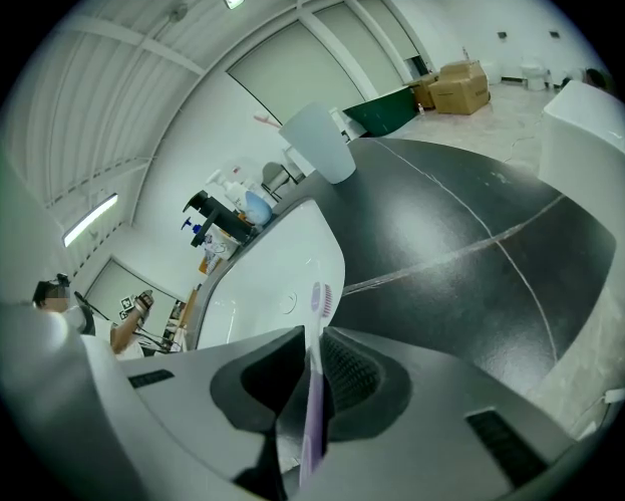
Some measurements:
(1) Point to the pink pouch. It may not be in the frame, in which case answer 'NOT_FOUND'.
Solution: NOT_FOUND
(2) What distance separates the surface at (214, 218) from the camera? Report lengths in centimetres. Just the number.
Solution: 31.8
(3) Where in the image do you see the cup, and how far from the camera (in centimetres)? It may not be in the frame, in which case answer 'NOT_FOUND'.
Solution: (316, 143), 18.7 cm
